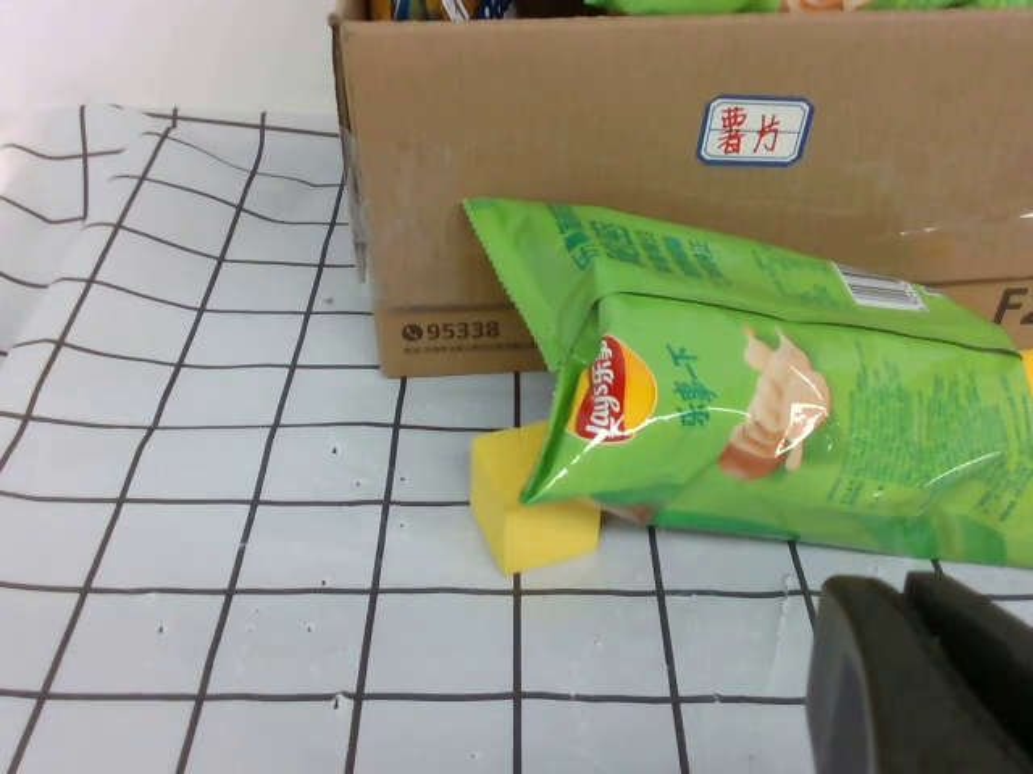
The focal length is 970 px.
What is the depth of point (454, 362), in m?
0.414
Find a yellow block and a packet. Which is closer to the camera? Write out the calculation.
Yellow block: at (528, 536), depth ≈ 32.8 cm
Packet: at (751, 387), depth ≈ 29.3 cm
Comparison: 29.3 < 32.8
Closer to the camera: packet
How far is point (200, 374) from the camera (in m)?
0.422
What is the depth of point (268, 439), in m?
0.391
